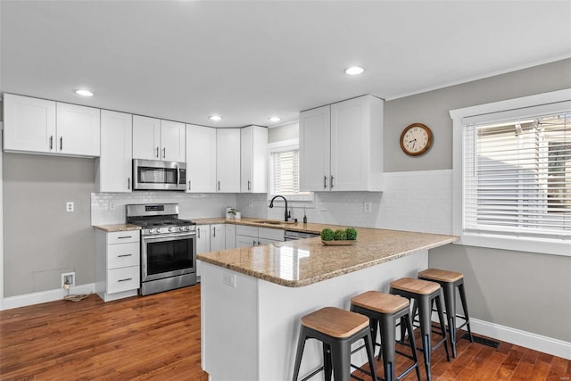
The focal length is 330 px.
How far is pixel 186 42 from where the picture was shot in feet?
7.44

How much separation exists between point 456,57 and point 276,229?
8.65ft

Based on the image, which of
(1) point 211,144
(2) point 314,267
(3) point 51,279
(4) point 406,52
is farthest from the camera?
(1) point 211,144

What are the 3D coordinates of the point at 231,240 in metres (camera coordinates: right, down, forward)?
(-0.82, 0.76, 4.93)

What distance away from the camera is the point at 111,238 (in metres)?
3.86

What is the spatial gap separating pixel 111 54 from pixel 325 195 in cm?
284

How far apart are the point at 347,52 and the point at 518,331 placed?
2.68 metres

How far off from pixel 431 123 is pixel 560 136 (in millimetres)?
1022

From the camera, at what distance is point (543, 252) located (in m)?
2.60

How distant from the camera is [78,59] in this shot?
2.55 m

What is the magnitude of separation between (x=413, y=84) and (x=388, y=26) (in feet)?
4.06

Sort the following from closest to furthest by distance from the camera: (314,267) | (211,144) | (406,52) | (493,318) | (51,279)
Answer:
(314,267), (406,52), (493,318), (51,279), (211,144)

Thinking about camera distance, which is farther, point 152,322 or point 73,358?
point 152,322

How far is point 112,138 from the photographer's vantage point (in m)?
4.10

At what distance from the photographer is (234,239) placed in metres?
4.90

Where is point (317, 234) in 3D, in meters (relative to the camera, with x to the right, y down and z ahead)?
(0.34, 0.47, 3.50)

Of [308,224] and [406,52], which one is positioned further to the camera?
[308,224]

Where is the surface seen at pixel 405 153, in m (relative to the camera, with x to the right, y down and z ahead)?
(1.27, -0.40, 3.45)

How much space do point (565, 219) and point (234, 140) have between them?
411cm

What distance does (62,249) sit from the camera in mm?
4004

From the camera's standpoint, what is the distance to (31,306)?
3.71m

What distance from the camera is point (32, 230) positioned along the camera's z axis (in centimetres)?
381

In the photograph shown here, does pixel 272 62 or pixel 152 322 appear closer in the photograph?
pixel 272 62
